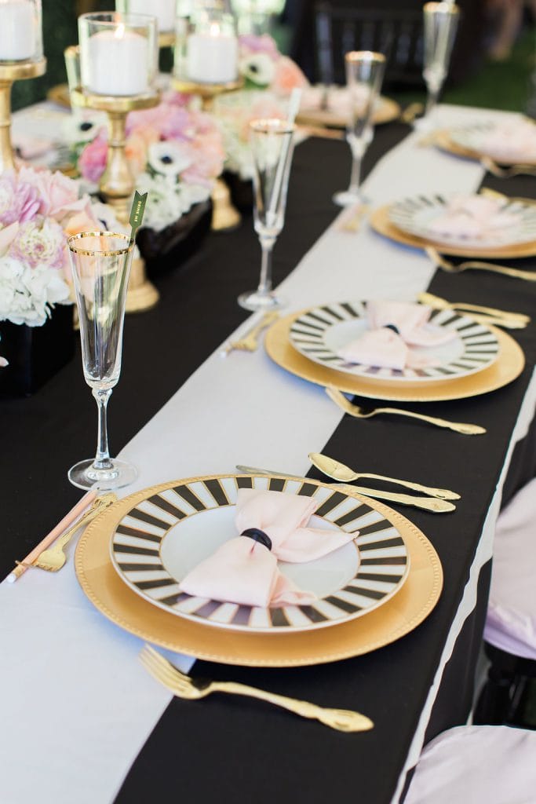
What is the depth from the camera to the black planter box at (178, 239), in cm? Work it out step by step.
Edge pixels: (136, 247), (212, 214)
Actual size across the line of sight: about 13.5 cm
Apparent size = sqrt((212 - 136)^2 + (247 - 214)^2) = 83 px
Focal length: about 1000 px
Depth = focal length * actual size / apparent size = 1000 * 13.5 / 83 = 162.7 cm
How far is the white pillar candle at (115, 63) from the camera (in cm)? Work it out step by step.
Edge pixels: (81, 63), (149, 63)
Actual size across the line of sight: about 9.8 cm
Apparent size = 149 - 81 = 68 px
Depth = focal length * actual size / apparent size = 1000 * 9.8 / 68 = 144.1 cm
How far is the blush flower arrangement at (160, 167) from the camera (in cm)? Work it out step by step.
Edge pixels: (103, 127), (201, 203)
Actual size across the line of sight: about 20.1 cm
Apparent size = sqrt((201 - 103)^2 + (203 - 127)^2) = 124 px
Depth = focal length * actual size / apparent size = 1000 * 20.1 / 124 = 162.1 cm
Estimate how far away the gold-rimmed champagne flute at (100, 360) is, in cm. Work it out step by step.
Edge pixels: (100, 231), (100, 490)
Actual size across the line of sight: about 24.8 cm
Apparent size = 490 - 231 = 259 px
Depth = focal length * actual size / apparent size = 1000 * 24.8 / 259 = 95.8 cm
